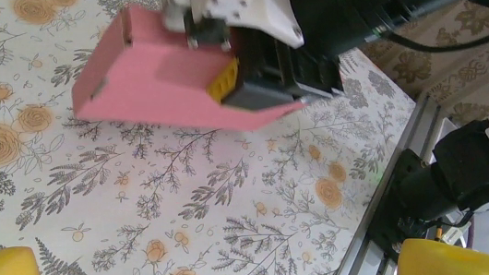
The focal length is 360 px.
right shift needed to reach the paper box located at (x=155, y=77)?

no

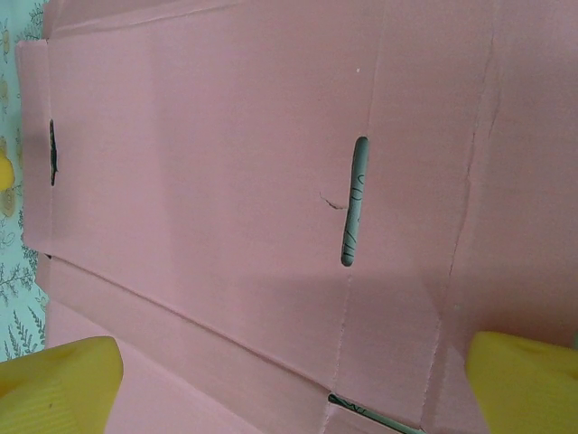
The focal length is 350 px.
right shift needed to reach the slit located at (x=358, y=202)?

yes

